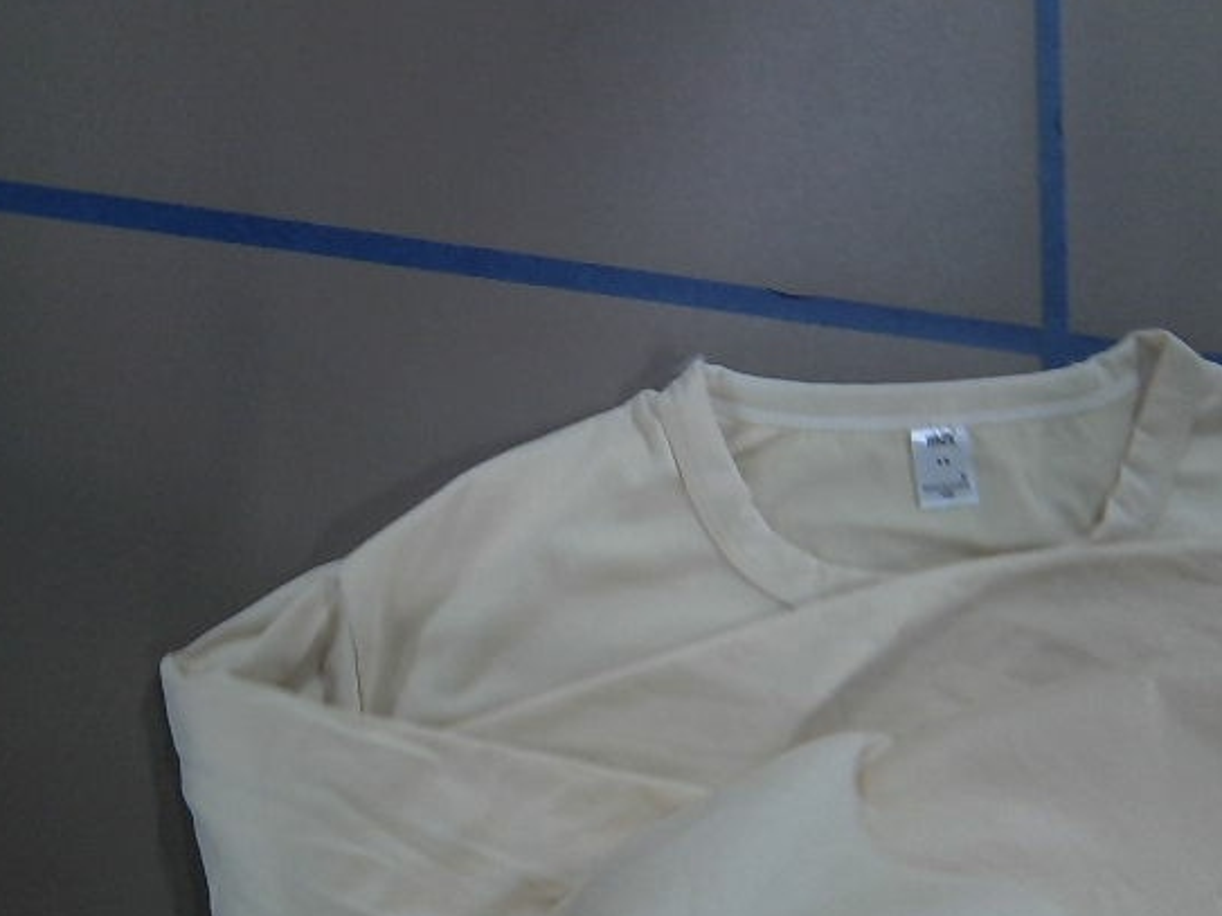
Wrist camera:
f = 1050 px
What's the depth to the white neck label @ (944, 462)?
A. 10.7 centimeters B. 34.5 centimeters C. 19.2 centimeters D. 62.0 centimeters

B. 34.5 centimeters

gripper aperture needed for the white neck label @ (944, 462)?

2.1 centimeters

